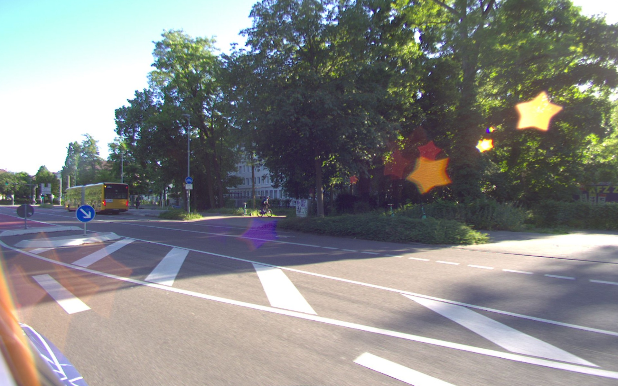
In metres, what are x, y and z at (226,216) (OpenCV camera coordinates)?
(-7.23, 2.22, 29.82)

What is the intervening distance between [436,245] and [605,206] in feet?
43.8

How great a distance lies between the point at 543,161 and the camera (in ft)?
63.2

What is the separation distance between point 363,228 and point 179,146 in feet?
86.0

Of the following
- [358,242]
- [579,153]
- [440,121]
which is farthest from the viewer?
[440,121]

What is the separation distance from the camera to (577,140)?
17564 mm

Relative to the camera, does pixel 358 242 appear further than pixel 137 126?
No

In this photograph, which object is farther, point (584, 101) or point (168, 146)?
point (168, 146)

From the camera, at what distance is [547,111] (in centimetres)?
1818

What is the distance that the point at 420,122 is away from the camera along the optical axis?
24457 millimetres

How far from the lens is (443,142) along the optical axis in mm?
21753

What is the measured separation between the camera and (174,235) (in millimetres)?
13803

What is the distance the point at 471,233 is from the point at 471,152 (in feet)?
24.4

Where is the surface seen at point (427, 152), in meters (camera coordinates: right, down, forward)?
(9.23, -2.82, 24.01)

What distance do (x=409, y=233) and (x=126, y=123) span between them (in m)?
29.0

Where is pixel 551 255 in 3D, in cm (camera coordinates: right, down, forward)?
(700, 174, 908)

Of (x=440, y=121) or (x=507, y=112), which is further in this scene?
(x=440, y=121)

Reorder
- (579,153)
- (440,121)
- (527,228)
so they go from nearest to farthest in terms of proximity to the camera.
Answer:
(527,228) < (579,153) < (440,121)

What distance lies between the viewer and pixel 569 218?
668 inches

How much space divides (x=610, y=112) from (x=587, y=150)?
2137mm

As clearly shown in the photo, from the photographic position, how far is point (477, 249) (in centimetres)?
1031

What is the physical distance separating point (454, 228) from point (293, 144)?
767 cm

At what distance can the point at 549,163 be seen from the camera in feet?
62.2
